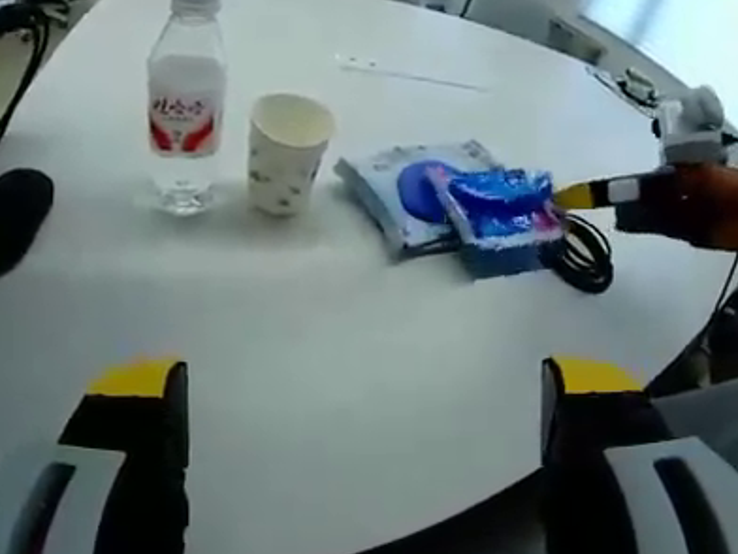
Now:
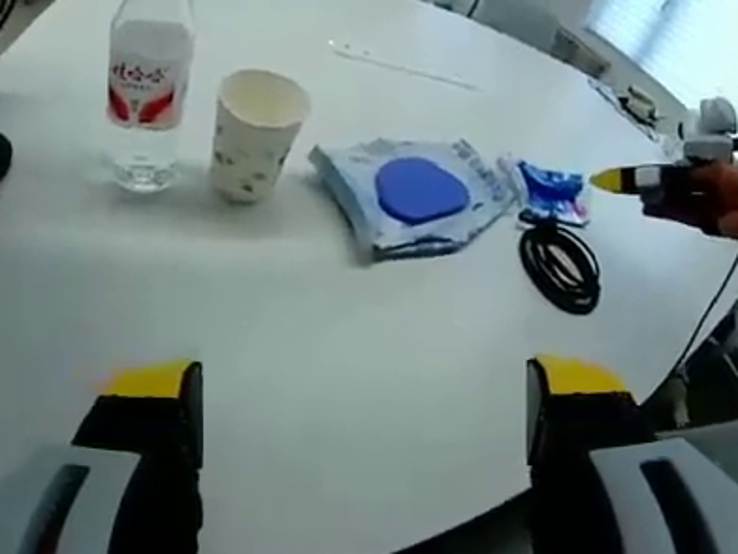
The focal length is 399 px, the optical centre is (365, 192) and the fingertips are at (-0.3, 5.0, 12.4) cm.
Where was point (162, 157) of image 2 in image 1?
[202, 181]
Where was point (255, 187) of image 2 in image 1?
[291, 202]
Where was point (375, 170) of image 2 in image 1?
[395, 176]
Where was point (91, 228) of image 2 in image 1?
[136, 253]
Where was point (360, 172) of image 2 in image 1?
[383, 179]
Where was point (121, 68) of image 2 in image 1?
[163, 103]
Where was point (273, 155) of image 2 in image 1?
[306, 171]
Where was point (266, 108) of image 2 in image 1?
[298, 129]
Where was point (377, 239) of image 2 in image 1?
[405, 238]
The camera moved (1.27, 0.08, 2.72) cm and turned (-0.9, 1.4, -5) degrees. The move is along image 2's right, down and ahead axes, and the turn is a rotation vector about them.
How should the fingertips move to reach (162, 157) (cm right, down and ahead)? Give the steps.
In image 1: (202, 181)
Lens distortion: too large to triangulate
Depth ~ 24.3 cm
Right of the camera ~ -13.6 cm
Down from the camera ~ -2.3 cm
Offset = (right, down, depth) - fingertips = (-13.6, -2.3, 24.3) - (-0.3, 5.0, 12.4) = (-13.3, -7.3, 11.9) cm
Between the fingers? no
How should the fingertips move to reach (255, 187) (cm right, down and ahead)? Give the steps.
In image 1: (291, 202)
Lens distortion: small
Without the rotation = (291, 202) rotated by (0.9, -1.4, 5) degrees = (281, 189)
Disparity in x = 281 - 255 = 26 px
Pixels from centre = 281 - 365 = -84 px
Depth = (focal length * move right - pixels from centre * move ahead) / disparity = (399 * 1.27 - (-84) * 2.72) / 26 = (506.73 - (-228.48)) / 26 = 735.21 / 26 = 28.3 cm
Right of the camera ~ -8.1 cm
Down from the camera ~ -0.3 cm
Offset = (right, down, depth) - fingertips = (-8.1, -0.3, 28.3) - (-0.3, 5.0, 12.4) = (-7.8, -5.3, 15.9) cm
Between the fingers? no
